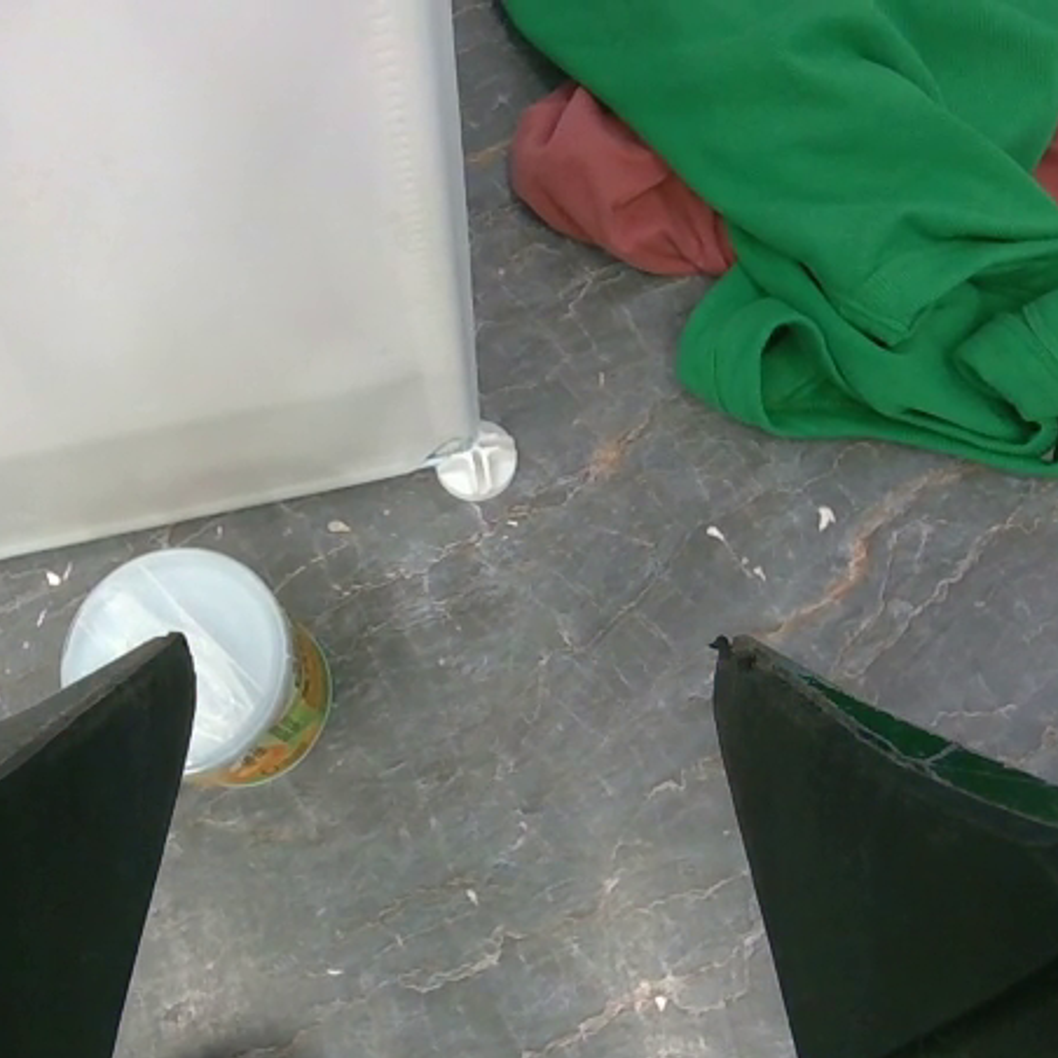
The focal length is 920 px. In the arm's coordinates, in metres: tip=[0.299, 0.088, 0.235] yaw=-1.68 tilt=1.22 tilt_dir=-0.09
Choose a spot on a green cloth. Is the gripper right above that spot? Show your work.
Green cloth: pixel (911, 298)
Where the gripper would land: (492, 788)
Error right in the image ≈ 0.165 m
Error up in the image ≈ 0.175 m
Image right, in the arm's axes = (cos(yaw), sin(yaw)) = (cos(-1.68), sin(-1.68)) = (-0.109, -0.994)
Image up, in the arm's axes = (-sin(yaw), cos(yaw)) = (0.994, -0.109)
Move = error right * image right + error up * image up = 0.165 * (-0.109, -0.994) + 0.175 * (0.994, -0.109) = (0.156, -0.183) m
New position = tip + move = (0.299, 0.088) + (0.156, -0.183) = (0.455, -0.095) m
Length of the move = sqrt(0.156^2 + (-0.183)^2) = 0.240 m
Lined up (within 0.02 m)? 0.240 >= 0.02, so no
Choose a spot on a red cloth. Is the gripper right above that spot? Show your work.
Red cloth: pixel (588, 176)
Where the gripper would land: (492, 788)
Error right in the image ≈ 0.047 m
Error up in the image ≈ 0.252 m
Image right, in the arm's axes = (cos(yaw), sin(yaw)) = (cos(-1.68), sin(-1.68)) = (-0.109, -0.994)
Image up, in the arm's axes = (-sin(yaw), cos(yaw)) = (0.994, -0.109)
Move = error right * image right + error up * image up = 0.047 * (-0.109, -0.994) + 0.252 * (0.994, -0.109) = (0.245, -0.074) m
New position = tip + move = (0.299, 0.088) + (0.245, -0.074) = (0.544, 0.014) m
Length of the move = sqrt(0.245^2 + (-0.074)^2) = 0.256 m
Lined up (within 0.02 m)? 0.256 >= 0.02, so no
